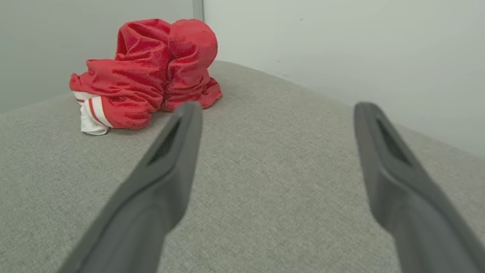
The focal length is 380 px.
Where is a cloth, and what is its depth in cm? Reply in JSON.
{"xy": [140, 82], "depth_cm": 43.6}
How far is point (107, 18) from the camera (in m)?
0.84
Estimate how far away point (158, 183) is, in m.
0.08
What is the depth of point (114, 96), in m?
0.43
